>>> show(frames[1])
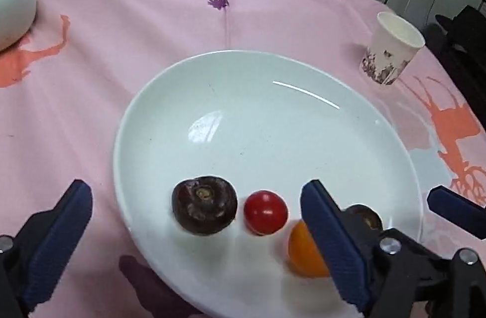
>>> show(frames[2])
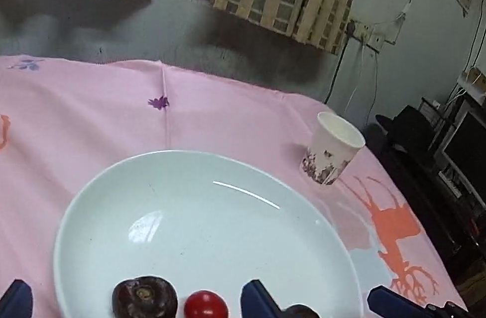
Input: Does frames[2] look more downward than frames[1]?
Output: no
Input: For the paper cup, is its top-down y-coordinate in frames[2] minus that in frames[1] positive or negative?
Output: positive
